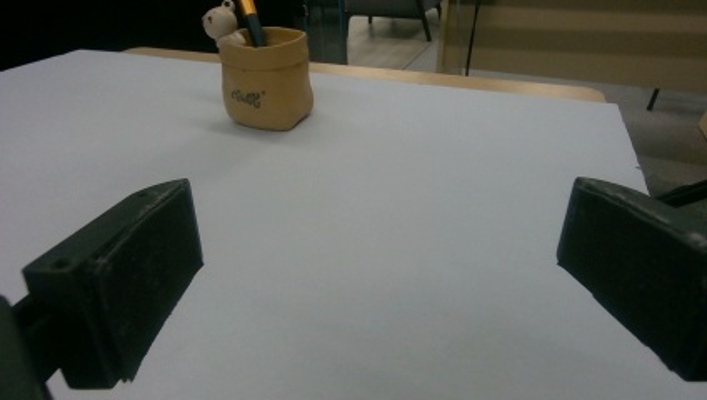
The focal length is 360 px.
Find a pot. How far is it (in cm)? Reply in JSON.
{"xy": [265, 77], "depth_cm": 30.9}
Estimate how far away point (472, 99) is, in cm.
36.6
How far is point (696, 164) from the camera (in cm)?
148.0
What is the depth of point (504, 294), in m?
0.177
